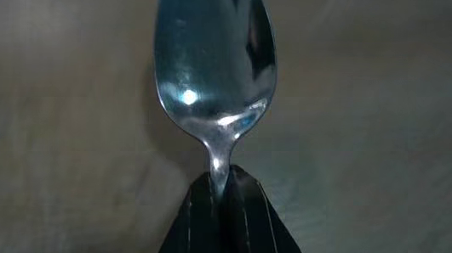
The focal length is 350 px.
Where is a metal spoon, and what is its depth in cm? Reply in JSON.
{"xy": [213, 43], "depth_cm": 10.7}
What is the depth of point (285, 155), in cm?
13.1
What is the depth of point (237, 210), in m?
0.081
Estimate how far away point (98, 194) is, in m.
0.126
